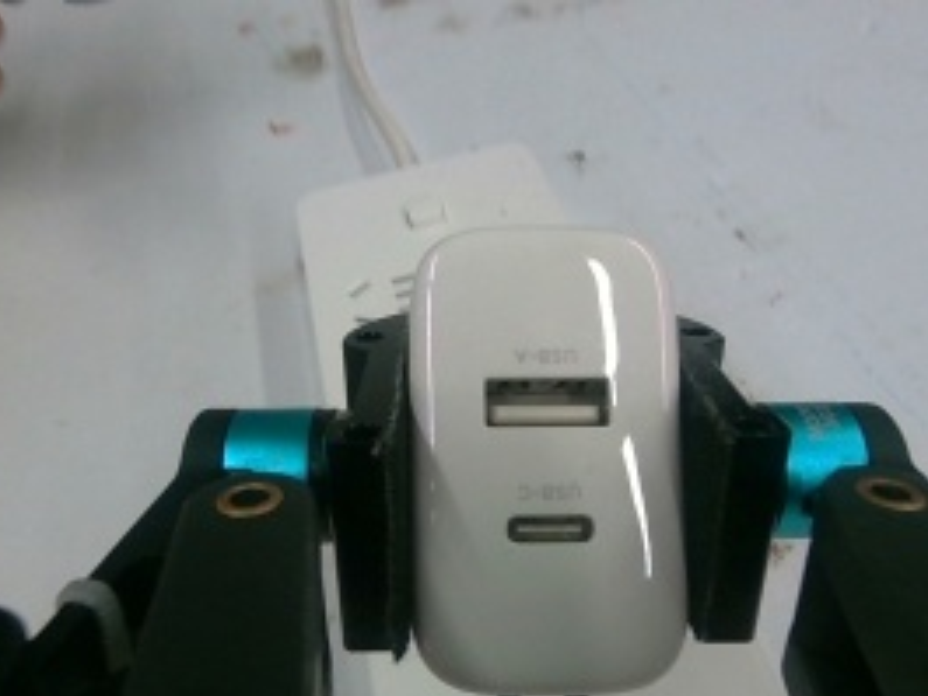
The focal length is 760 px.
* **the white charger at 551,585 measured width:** 3 cm
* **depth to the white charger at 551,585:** 9 cm
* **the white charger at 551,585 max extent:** 6 cm
